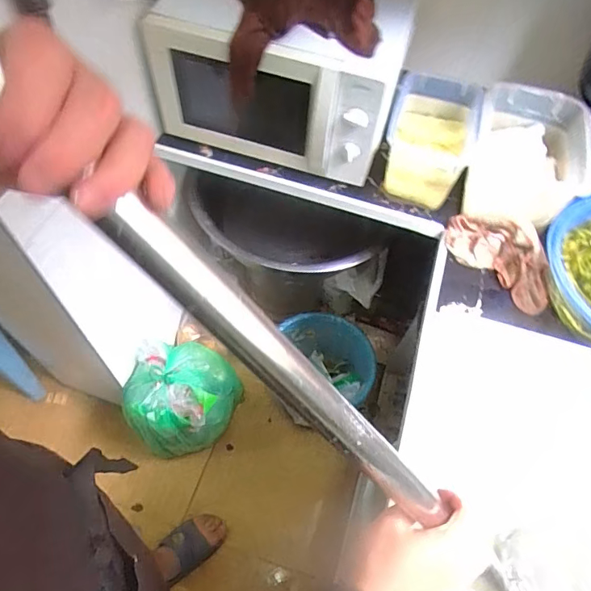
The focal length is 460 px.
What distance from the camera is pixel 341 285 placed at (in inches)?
45.95

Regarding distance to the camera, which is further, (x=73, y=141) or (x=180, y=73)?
(x=180, y=73)

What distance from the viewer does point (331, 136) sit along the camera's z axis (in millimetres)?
733

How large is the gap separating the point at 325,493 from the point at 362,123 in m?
0.931

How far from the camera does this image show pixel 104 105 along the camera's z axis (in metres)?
0.193

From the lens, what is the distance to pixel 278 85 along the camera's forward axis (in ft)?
2.259

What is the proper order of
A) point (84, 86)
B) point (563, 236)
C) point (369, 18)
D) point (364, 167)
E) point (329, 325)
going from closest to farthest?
point (84, 86)
point (369, 18)
point (563, 236)
point (364, 167)
point (329, 325)

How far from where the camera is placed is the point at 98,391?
4.317 ft

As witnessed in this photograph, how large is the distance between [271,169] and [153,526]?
95.7 centimetres

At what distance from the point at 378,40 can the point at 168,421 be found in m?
0.861

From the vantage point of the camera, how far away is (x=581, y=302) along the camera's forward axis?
2.190ft

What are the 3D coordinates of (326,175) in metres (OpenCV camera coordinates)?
(0.055, -0.211, 0.817)

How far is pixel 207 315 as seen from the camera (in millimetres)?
256

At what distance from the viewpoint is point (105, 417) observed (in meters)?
1.322

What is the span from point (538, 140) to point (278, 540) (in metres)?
1.060

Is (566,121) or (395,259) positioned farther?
(395,259)

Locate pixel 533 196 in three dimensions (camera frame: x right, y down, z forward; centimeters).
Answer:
(40.8, -17.0, 79.4)

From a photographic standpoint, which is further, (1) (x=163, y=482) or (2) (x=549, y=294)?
(1) (x=163, y=482)

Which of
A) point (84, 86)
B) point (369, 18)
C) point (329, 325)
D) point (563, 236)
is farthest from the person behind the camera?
point (329, 325)

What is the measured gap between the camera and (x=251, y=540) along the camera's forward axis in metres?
1.182

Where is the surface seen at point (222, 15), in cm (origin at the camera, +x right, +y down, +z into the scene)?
(-9.7, -37.3, 61.8)

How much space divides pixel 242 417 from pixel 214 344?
0.223 metres

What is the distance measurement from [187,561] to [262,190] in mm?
903
